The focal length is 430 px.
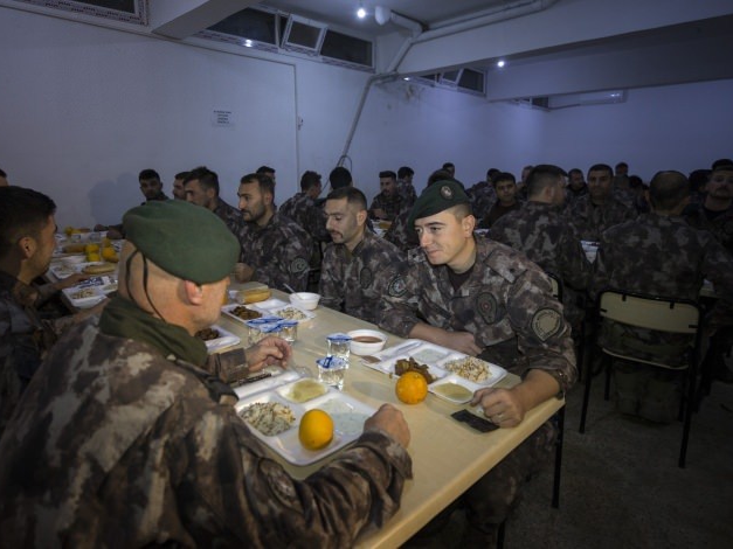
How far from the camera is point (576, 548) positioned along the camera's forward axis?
2267 mm

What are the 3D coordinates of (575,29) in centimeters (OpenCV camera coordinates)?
(308, -362, 648)

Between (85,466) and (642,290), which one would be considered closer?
(85,466)

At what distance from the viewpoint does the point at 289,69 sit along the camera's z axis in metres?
8.01

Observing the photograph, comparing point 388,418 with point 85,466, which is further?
point 388,418

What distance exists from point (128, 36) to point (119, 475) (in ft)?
23.7

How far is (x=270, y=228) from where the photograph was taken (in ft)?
13.7

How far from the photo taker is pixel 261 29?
295 inches

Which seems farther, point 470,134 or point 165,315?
point 470,134

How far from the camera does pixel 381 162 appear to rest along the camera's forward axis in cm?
1019

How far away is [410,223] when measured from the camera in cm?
231

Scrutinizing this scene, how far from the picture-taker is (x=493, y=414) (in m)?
1.45

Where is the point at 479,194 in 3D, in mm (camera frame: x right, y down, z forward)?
(2408, -1706, 9286)

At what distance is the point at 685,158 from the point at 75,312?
51.8ft

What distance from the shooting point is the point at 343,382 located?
175cm

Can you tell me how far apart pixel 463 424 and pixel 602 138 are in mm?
16048

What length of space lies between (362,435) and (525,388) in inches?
28.1

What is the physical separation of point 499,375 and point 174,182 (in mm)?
6231

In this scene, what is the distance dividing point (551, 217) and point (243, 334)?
310cm

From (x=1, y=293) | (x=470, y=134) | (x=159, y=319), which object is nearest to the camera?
(x=159, y=319)

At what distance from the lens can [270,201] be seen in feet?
13.6

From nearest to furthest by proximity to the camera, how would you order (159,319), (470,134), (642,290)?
(159,319) < (642,290) < (470,134)

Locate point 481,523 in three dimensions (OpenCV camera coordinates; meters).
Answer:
(0.51, 1.12, 1.95)
